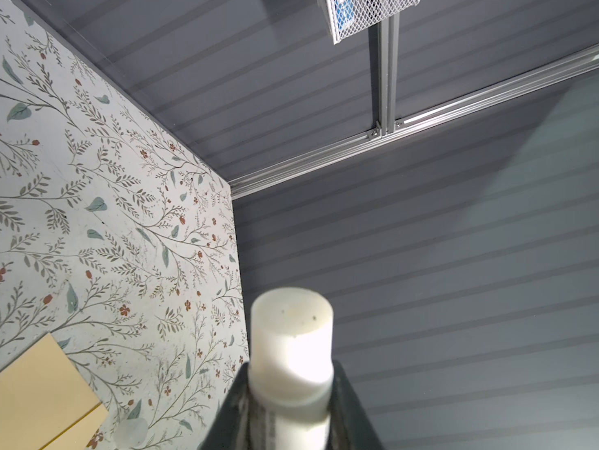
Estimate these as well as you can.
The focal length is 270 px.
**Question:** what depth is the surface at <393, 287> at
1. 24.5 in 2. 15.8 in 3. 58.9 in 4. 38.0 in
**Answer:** 1. 24.5 in

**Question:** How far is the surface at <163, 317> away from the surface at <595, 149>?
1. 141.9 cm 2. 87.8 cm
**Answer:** 2. 87.8 cm

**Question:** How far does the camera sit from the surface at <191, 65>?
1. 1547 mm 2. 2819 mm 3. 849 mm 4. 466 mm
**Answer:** 4. 466 mm

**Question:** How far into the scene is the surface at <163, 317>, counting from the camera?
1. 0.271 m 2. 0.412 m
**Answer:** 2. 0.412 m

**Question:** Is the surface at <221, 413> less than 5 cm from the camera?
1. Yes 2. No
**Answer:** 2. No

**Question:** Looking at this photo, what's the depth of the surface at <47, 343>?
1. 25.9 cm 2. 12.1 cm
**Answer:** 1. 25.9 cm

